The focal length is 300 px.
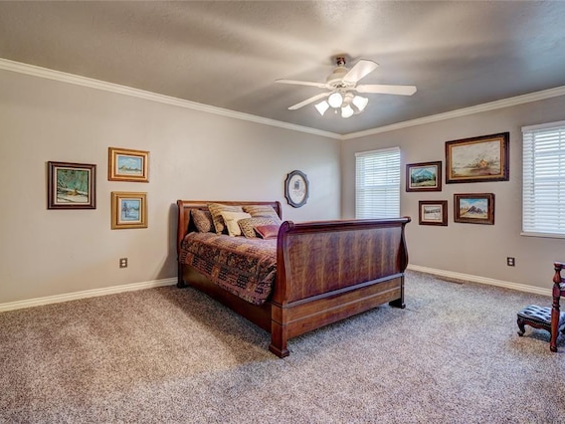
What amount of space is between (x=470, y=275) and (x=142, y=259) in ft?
15.2

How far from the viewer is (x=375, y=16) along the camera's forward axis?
2209 millimetres

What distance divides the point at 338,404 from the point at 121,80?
3.89 m

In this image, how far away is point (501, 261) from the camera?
13.3 feet

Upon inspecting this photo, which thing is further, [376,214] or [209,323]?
[376,214]

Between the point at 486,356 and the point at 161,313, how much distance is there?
9.54 ft

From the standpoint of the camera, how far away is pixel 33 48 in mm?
2833

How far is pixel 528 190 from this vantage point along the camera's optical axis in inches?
150

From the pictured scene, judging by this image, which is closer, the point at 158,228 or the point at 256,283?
the point at 256,283

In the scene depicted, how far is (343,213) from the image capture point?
6.29m

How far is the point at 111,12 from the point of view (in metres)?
2.27

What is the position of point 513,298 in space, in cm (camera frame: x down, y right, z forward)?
(103, 277, 351)

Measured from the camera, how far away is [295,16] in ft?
7.37

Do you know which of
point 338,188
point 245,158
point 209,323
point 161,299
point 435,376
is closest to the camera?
point 435,376

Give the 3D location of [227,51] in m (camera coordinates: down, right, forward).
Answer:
(-1.50, -0.51, 2.80)

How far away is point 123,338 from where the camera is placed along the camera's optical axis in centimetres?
250

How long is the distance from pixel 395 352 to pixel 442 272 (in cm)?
292

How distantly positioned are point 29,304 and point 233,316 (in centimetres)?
223

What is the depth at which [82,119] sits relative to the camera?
11.5 feet

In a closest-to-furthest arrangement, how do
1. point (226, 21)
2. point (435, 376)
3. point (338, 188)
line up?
1. point (435, 376)
2. point (226, 21)
3. point (338, 188)

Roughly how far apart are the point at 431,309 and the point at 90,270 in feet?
12.9

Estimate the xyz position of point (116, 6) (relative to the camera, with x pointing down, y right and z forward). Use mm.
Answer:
(-1495, -1203, 2202)
